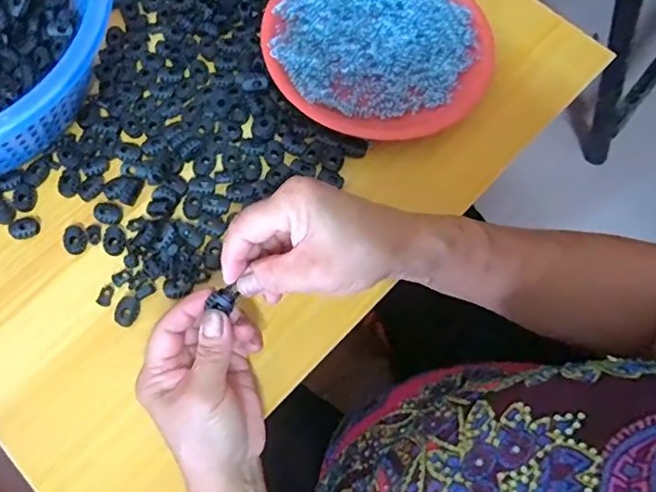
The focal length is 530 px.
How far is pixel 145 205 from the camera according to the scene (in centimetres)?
40.4

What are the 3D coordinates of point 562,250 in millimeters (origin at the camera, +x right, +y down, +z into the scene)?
(135, 2, 345)

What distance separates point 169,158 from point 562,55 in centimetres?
37.5

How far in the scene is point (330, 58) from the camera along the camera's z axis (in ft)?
1.519

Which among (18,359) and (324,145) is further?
(324,145)

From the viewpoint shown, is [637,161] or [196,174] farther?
[637,161]

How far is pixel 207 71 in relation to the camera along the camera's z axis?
17.84 inches

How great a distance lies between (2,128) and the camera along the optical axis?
301 millimetres

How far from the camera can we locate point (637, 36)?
0.935 m

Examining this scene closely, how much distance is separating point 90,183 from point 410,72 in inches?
11.33

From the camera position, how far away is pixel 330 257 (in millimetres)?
292

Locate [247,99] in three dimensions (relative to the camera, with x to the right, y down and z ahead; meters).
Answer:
(-0.070, -0.125, 0.439)

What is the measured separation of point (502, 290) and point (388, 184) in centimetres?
14.8

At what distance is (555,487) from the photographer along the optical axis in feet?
0.771

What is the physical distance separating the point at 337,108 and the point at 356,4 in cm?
10.3

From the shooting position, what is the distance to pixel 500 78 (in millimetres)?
491

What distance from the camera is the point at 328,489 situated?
16.06 inches

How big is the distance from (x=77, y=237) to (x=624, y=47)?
92.9cm

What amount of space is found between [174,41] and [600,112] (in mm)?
851

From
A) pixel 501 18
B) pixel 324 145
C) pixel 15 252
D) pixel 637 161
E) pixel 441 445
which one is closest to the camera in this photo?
pixel 441 445

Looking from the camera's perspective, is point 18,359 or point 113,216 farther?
point 113,216

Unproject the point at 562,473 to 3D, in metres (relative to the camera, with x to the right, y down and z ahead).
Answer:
(0.093, 0.092, 0.239)

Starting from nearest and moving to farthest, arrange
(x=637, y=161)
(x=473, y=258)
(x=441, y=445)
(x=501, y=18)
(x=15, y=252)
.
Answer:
1. (x=441, y=445)
2. (x=473, y=258)
3. (x=15, y=252)
4. (x=501, y=18)
5. (x=637, y=161)
